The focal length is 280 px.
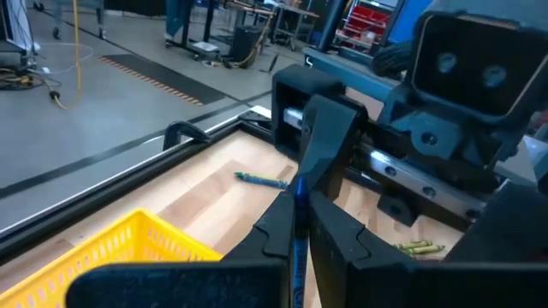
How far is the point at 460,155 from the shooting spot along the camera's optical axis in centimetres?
12.2

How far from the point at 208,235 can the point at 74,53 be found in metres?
3.542

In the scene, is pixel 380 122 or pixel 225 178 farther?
pixel 225 178

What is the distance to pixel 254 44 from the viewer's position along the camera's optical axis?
13.997 ft

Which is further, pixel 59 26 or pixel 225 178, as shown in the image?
pixel 59 26

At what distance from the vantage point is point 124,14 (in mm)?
5102

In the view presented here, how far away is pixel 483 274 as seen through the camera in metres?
0.035

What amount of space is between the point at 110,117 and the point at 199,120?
0.690 metres

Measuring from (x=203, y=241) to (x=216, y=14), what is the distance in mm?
5360

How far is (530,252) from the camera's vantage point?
0.285 feet

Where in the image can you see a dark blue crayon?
(297,249)

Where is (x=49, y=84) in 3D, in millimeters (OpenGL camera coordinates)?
(-1883, 601, -2274)

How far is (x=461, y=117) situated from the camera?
0.395 ft

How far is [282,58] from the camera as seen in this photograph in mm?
4982

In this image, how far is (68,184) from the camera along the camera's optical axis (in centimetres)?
145.5

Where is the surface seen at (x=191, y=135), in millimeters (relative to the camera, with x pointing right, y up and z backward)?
(-151, 38, -494)

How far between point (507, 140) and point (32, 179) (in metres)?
1.888

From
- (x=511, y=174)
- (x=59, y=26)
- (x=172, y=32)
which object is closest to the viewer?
(x=511, y=174)
